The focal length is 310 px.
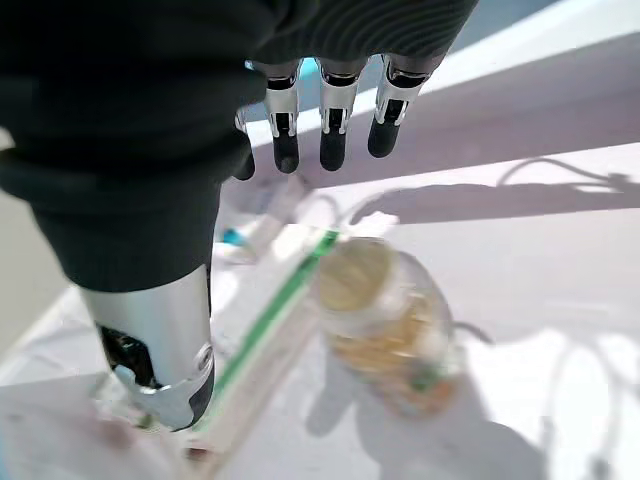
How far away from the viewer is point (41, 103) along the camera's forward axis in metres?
0.041

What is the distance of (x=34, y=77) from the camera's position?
0.041 metres

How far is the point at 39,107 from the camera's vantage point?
4.2cm

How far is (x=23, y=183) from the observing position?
0.155 feet

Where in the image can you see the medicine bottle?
[385, 320]

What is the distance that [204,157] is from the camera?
0.054 metres

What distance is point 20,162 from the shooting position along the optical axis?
47mm

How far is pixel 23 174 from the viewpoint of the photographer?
0.153 feet
